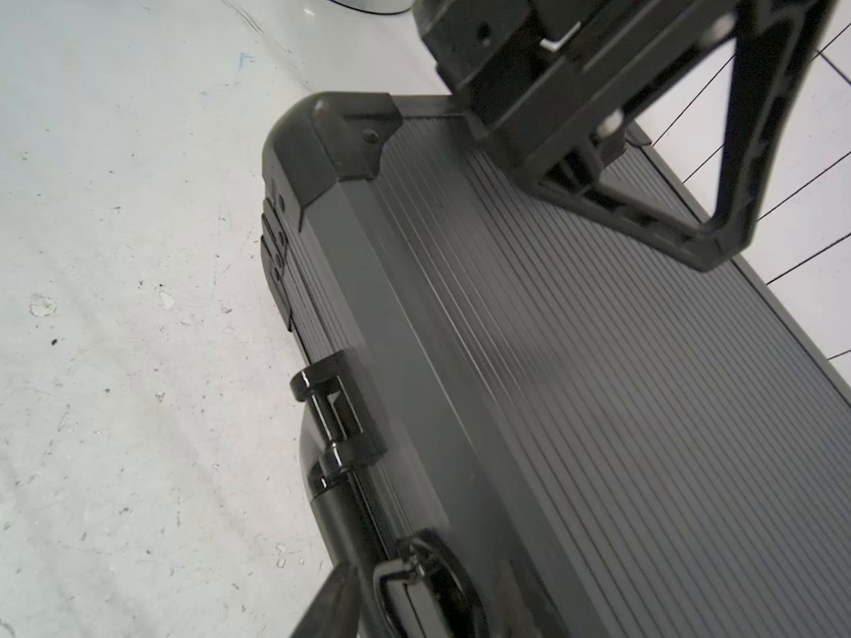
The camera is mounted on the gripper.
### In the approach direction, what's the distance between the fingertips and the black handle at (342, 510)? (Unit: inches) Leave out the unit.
1.9

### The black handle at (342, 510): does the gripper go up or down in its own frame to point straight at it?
down

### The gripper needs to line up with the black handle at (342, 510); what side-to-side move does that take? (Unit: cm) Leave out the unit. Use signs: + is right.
-3.8

